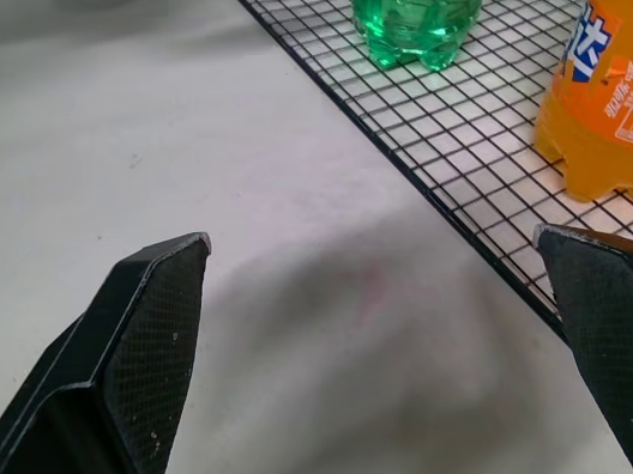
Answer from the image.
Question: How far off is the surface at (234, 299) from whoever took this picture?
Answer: 15.3 centimeters, roughly.

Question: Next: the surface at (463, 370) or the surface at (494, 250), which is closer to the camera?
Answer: The surface at (463, 370) is nearer.

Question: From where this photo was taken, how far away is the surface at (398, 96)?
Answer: Around 22.0 centimeters.

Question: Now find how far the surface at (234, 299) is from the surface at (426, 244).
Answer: Close to 6.9 centimeters.

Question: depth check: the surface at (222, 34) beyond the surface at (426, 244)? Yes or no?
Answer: Yes

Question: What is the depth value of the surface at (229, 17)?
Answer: That's 26.1 centimeters.

